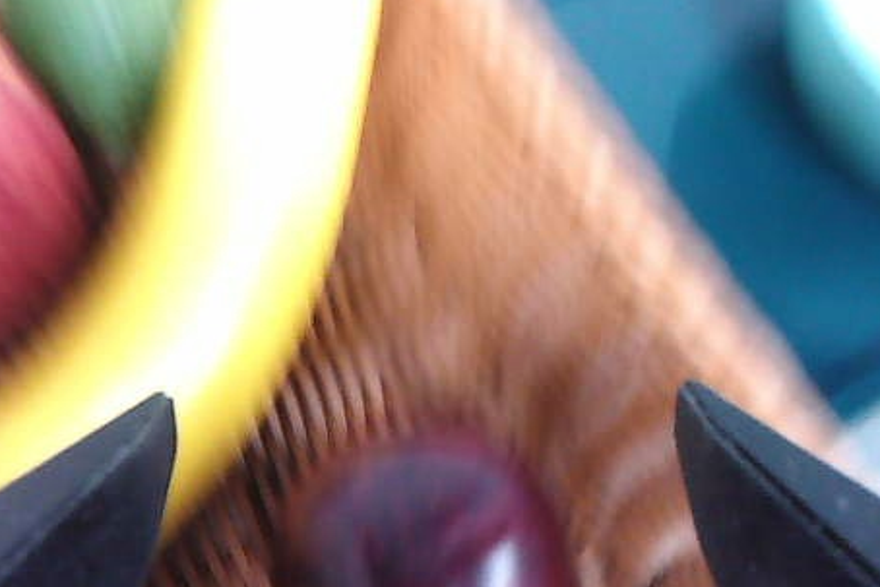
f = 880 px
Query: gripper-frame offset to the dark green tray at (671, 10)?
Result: Right 7.4 cm; up 3.0 cm; forward 17.3 cm.
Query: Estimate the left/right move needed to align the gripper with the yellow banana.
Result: Left 4.8 cm.
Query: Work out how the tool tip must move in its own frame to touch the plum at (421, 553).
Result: Left 0.2 cm; down 3.6 cm; forward 1.2 cm.
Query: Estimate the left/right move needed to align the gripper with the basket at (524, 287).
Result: Right 2.1 cm.
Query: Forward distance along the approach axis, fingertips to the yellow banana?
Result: 5.4 cm.
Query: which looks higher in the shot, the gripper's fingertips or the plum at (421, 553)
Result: The gripper's fingertips.
